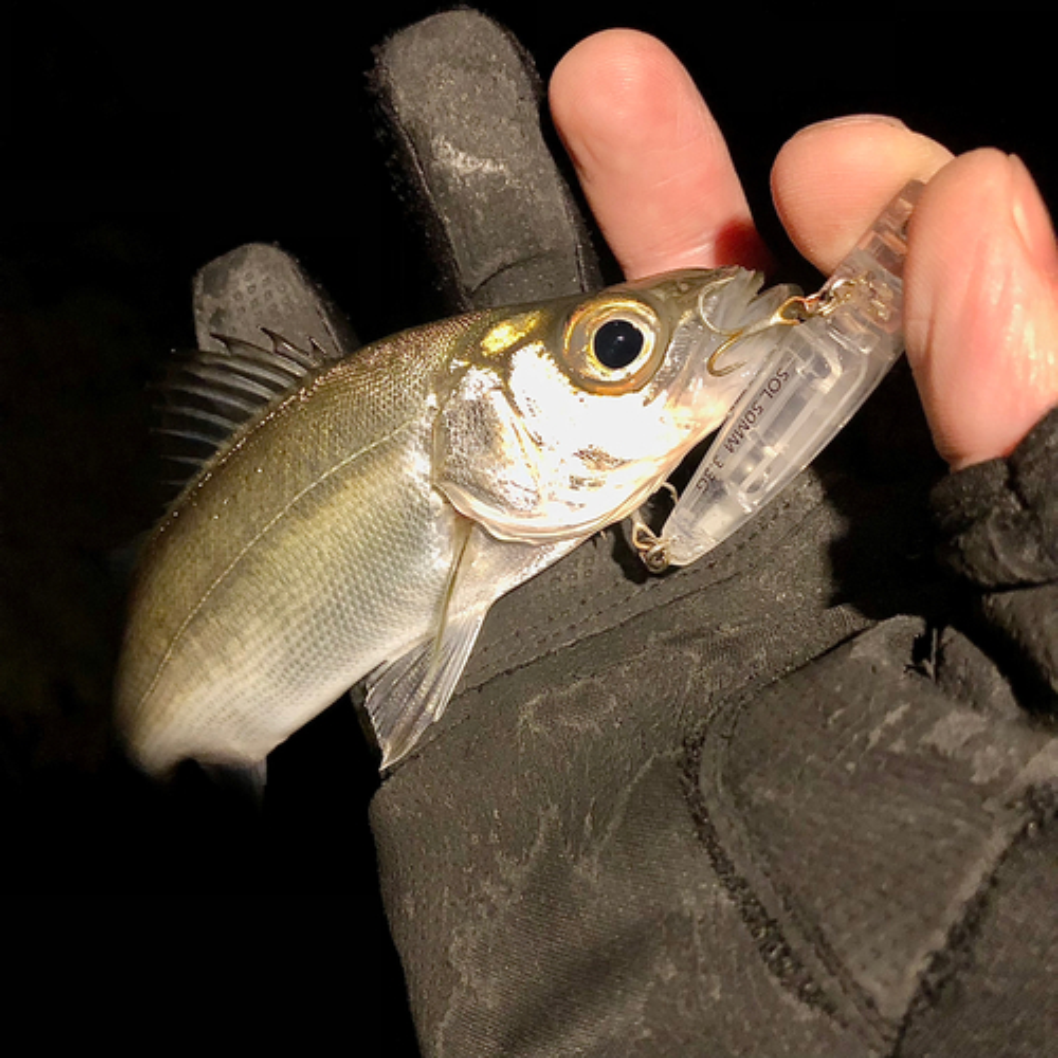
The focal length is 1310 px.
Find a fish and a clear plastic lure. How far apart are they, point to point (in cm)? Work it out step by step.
Fish: pixel (407, 504), depth: about 15.1 cm
Clear plastic lure: pixel (796, 390), depth: about 13.9 cm
Gap in the image plane: about 4.4 cm
Depth gap = 15.1 - 13.9 = 1.2 cm
Total distance = sqrt(gap in the image plane^2 + depth gap^2) = sqrt(4.4^2 + 1.2^2) = 4.6 cm
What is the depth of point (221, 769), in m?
0.169
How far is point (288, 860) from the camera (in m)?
0.213
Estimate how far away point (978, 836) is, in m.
0.120
